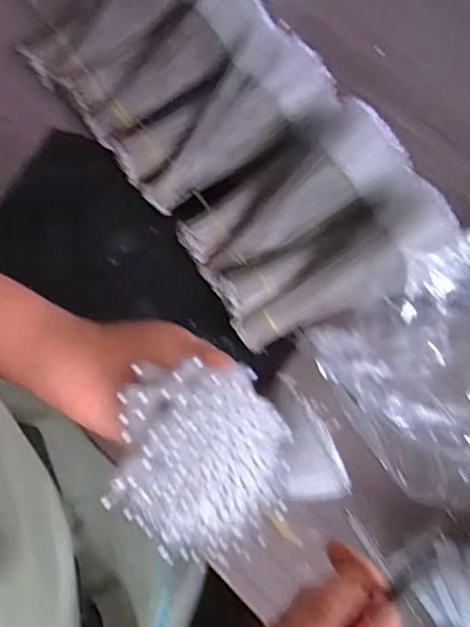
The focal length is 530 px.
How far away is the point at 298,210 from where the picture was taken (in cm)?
55.5

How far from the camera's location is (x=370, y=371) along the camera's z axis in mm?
518

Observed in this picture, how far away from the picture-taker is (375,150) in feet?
1.701

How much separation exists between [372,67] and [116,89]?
0.345 m

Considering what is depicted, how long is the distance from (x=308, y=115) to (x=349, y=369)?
0.905ft

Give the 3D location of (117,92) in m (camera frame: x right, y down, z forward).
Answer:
(-0.142, -0.267, 0.650)

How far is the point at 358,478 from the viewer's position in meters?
0.548

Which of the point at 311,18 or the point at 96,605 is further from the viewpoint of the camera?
the point at 311,18

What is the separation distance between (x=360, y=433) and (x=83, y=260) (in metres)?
0.364

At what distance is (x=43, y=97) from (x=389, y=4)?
505 mm

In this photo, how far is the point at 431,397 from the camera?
51.4 cm

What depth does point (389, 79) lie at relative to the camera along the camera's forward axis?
2.348 feet

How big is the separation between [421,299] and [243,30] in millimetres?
359

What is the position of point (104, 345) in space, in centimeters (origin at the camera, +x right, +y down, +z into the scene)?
(-7.1, 1.7, 29.1)

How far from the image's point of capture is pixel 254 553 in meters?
0.515

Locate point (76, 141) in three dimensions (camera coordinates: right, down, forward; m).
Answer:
(-0.196, -0.213, 0.669)

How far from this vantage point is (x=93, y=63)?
64.9cm

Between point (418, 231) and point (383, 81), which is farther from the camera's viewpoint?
point (383, 81)

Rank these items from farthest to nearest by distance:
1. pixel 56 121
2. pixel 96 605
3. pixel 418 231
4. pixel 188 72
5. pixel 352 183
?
1. pixel 56 121
2. pixel 188 72
3. pixel 352 183
4. pixel 418 231
5. pixel 96 605

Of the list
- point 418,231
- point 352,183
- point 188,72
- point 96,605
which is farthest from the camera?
point 188,72

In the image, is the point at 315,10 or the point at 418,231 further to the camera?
the point at 315,10

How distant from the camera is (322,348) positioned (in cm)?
51.4

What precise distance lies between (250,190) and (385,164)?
15.0 cm
